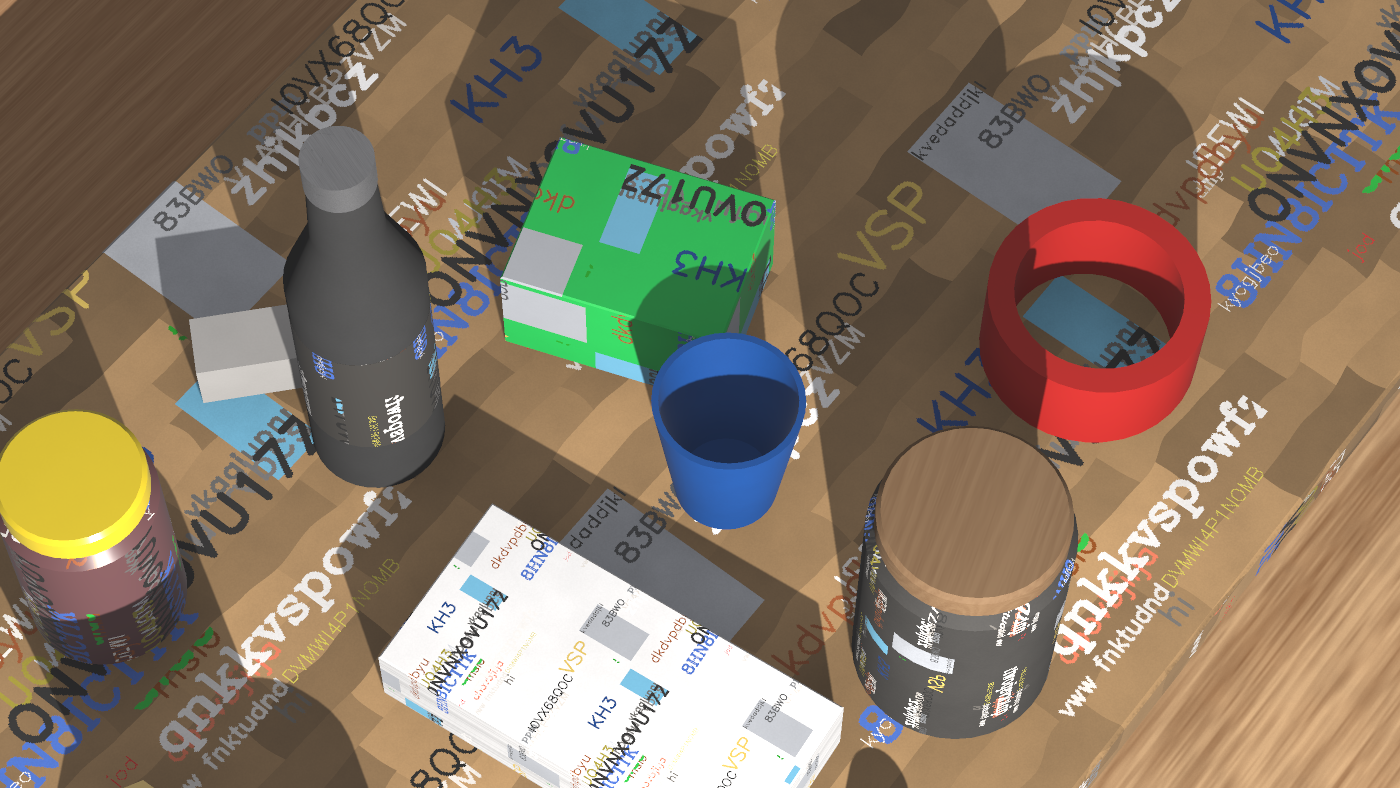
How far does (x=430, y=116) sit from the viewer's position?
1.67 metres

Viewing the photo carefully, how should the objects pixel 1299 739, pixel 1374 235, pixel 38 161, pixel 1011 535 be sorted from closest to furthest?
pixel 1011 535 → pixel 1374 235 → pixel 38 161 → pixel 1299 739

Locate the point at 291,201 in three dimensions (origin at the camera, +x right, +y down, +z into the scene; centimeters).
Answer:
(-19.1, -9.0, 165.2)

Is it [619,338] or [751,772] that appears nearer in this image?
[751,772]

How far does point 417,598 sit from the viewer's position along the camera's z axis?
1.56 metres

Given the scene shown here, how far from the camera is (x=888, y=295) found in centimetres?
163.1

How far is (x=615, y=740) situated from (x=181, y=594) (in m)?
0.20

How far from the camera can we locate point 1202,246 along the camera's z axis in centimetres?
164.4

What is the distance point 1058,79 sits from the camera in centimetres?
168.7

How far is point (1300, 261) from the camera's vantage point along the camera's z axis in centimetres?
164.1

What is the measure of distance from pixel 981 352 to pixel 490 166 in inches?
9.76

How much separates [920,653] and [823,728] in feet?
0.20

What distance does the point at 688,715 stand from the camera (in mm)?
1490

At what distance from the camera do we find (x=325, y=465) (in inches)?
62.46

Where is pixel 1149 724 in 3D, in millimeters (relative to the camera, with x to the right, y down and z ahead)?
(287, 211, 2260)

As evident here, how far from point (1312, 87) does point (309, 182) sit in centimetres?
54.0

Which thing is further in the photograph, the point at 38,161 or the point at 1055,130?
the point at 38,161
